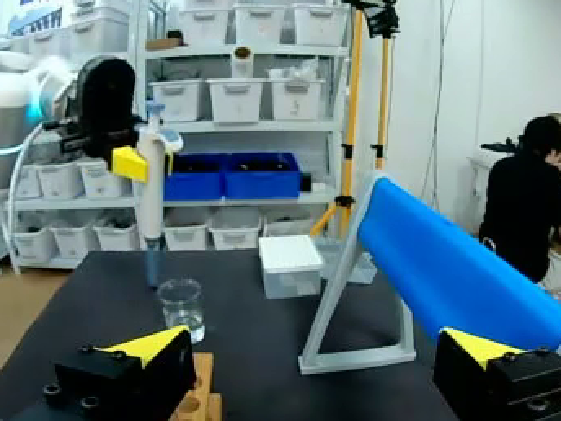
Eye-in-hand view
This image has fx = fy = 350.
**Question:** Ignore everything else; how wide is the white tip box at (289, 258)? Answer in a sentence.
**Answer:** The white tip box at (289, 258) has a width of 0.105 m.

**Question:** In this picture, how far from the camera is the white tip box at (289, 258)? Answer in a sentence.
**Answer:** Measured from the camera, the white tip box at (289, 258) is 0.612 m away.

